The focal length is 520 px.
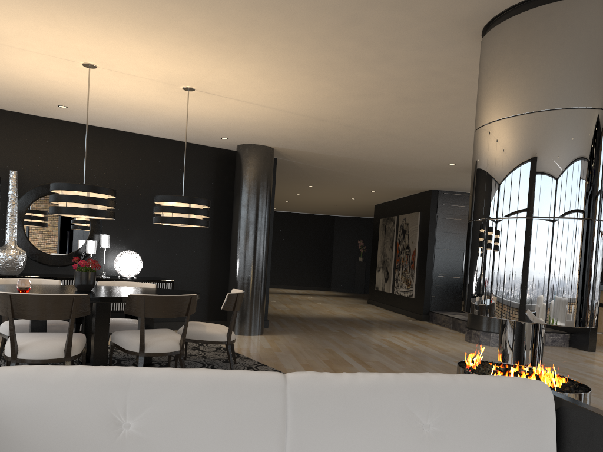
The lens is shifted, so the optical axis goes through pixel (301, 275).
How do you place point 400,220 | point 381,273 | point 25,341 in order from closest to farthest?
point 25,341 < point 400,220 < point 381,273

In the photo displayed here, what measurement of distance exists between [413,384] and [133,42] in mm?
3497

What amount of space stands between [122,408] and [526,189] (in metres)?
2.45

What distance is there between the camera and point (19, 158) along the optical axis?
252 inches

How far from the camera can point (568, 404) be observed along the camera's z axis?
178cm

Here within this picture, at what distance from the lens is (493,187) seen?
3.14 meters

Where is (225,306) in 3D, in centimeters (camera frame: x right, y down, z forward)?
(-72, 30, 492)

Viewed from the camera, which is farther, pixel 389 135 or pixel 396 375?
pixel 389 135

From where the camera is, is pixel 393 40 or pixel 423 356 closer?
pixel 393 40

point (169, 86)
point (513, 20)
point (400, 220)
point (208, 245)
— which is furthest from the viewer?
point (400, 220)

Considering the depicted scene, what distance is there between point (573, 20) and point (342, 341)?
17.6 feet

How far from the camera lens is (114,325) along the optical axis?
5026 millimetres

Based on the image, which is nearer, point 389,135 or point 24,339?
point 24,339

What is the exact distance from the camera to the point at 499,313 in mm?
3057

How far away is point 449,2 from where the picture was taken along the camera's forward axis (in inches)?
120

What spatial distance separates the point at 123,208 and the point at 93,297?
3278mm

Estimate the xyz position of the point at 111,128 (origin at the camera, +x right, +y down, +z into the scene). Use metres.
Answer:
(-2.54, -1.97, 6.94)

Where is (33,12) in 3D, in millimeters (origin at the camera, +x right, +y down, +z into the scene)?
(-1828, -1798, 3550)

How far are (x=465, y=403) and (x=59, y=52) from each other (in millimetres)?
4232

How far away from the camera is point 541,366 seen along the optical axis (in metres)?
3.04

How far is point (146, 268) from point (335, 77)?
411 centimetres

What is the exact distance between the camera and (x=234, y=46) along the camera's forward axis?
391cm

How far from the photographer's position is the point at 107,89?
5211 mm
